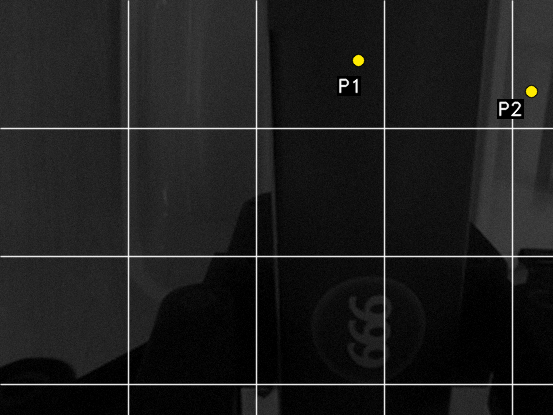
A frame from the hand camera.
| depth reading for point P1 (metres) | 0.06 |
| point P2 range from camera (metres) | 0.31 |
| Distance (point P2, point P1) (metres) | 0.32 |
